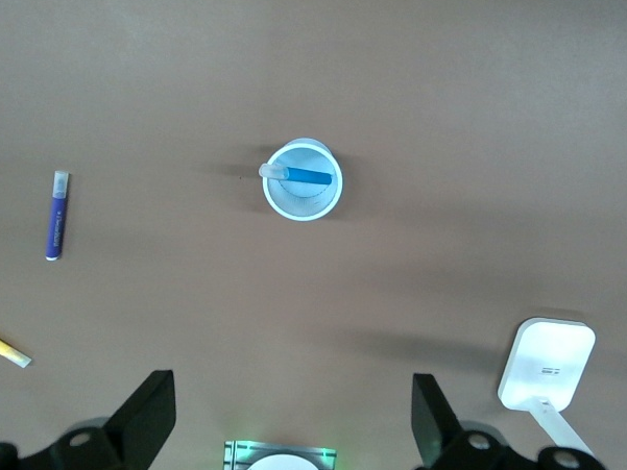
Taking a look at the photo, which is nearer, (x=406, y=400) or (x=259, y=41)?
(x=259, y=41)

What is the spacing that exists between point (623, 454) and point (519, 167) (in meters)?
0.58

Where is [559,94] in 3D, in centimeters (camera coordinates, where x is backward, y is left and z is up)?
(-51.5, -32.2, 18.4)

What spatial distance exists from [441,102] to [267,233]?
0.967 feet

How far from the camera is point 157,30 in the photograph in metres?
0.50

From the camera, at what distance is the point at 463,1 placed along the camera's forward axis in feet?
1.59

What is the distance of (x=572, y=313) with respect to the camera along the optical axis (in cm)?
61.5

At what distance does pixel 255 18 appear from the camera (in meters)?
0.49

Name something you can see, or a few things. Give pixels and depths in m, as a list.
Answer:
- blue marker (300, 175): 0.489 m

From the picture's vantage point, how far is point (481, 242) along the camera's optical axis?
581 mm

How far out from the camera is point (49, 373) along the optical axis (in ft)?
2.16

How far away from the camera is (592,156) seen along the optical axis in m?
0.54

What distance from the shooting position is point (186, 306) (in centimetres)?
61.7

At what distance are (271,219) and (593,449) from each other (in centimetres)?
70.0

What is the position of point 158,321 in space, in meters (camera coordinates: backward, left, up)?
(-0.625, 0.239, -0.133)

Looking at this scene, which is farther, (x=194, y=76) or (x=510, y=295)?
(x=510, y=295)

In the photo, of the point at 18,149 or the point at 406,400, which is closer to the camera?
the point at 18,149

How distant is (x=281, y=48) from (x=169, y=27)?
5.44 inches
